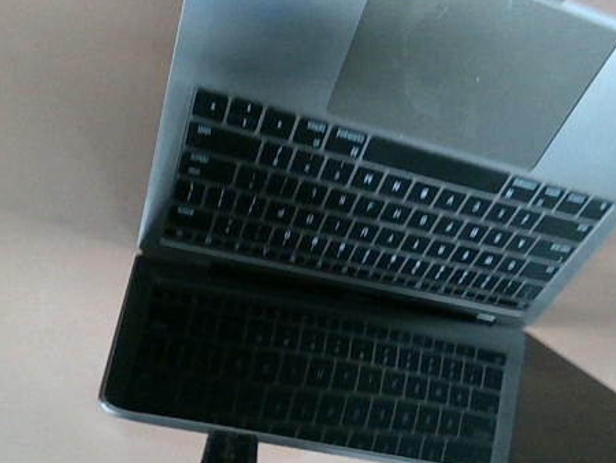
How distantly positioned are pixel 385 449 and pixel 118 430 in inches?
10.59

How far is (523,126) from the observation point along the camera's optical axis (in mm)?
316

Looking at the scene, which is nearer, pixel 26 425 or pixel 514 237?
pixel 514 237

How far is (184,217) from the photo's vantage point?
321mm

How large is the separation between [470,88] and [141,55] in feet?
0.572

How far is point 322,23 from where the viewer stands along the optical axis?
0.878 feet

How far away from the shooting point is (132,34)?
0.263 m

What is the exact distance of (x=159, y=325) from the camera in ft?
0.972

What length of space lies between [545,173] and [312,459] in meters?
0.337

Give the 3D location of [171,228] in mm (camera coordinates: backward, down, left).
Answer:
(-325, -2, 85)

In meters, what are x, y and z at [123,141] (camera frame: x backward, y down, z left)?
(-0.294, -0.050, 0.104)

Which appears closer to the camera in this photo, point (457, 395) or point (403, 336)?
point (457, 395)

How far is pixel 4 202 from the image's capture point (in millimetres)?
306

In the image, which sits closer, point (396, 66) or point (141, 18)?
point (141, 18)

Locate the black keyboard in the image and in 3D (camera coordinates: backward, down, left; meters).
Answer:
(370, 197), at (-0.330, -0.020, -0.037)

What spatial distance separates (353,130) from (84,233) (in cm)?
17.7

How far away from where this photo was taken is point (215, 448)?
145 mm

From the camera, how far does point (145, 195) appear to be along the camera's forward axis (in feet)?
1.033
